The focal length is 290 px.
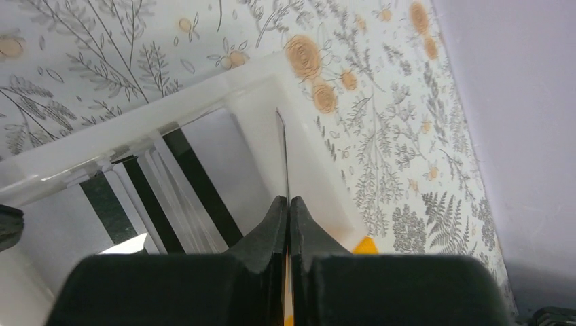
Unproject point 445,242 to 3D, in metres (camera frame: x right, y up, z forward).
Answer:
(0.196, -0.097, 0.369)

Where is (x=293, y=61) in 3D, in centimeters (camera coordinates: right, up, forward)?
(0.2, 9.1, 25.5)

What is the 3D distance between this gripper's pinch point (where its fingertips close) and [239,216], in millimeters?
63

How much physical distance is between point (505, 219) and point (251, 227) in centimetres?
42.9

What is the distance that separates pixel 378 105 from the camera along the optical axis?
1.025ft

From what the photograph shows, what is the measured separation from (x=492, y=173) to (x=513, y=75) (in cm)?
14.2

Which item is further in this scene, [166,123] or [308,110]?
[308,110]

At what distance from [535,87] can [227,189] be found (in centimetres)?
39.0

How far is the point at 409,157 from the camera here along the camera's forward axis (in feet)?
1.105

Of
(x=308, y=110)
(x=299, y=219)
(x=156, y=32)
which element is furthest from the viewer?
(x=308, y=110)

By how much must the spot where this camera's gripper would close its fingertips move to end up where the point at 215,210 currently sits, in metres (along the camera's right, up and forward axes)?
(-0.048, -0.010, 0.042)

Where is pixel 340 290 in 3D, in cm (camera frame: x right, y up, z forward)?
(0.5, -1.3, 3.1)

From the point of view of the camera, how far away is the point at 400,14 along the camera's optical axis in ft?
1.131

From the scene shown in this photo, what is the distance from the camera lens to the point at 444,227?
0.368m

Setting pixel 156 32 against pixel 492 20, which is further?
pixel 492 20

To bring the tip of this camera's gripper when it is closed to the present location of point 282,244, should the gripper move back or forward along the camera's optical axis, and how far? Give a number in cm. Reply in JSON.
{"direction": "back", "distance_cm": 6.3}

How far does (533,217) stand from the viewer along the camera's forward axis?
16.20 inches

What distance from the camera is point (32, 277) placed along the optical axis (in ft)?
0.505

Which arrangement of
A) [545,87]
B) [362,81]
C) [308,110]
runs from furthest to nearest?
[545,87] → [362,81] → [308,110]

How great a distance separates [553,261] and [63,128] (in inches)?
22.98

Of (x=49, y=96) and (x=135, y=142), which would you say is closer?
(x=135, y=142)

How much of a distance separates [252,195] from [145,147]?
7.5cm

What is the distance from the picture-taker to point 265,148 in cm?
21.2

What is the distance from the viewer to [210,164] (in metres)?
0.191

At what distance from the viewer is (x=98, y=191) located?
0.539 ft

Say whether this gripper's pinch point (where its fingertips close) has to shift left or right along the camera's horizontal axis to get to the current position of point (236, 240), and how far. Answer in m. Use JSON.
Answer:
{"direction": "left", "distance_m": 0.035}

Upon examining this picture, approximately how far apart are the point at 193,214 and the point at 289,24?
0.180 metres
